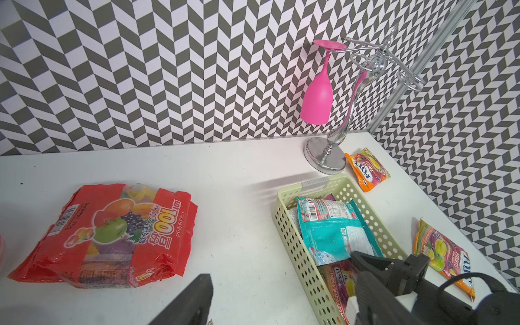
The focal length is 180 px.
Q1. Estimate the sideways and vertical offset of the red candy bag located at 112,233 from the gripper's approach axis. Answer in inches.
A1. It's 9.3 in left and 4.2 in down in the gripper's frame.

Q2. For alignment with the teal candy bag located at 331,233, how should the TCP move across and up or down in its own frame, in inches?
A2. Go 4.6 in right and 7.1 in down.

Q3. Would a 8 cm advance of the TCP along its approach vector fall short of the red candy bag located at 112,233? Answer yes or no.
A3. Yes

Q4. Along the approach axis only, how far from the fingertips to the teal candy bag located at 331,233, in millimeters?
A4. Looks like 213 mm.

